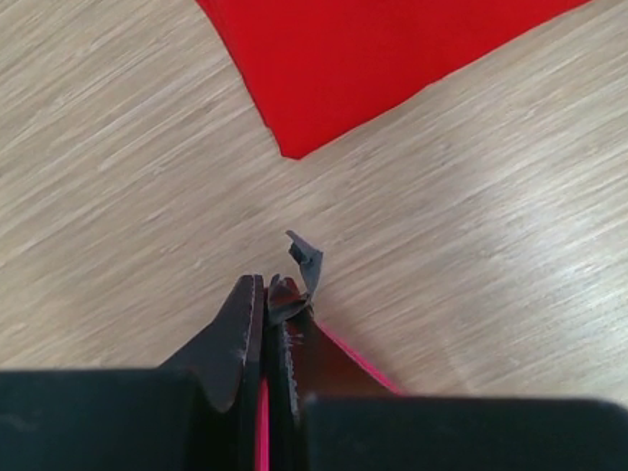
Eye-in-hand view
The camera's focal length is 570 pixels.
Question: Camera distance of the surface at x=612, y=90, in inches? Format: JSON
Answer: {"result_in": 12}

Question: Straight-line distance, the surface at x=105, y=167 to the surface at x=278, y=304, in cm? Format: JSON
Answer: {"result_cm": 26}

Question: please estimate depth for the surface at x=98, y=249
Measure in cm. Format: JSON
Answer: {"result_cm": 35}

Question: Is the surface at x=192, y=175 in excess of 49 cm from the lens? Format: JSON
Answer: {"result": false}

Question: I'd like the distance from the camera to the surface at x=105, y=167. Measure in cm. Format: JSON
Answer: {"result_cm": 35}

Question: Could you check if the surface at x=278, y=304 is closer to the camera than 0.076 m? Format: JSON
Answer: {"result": false}

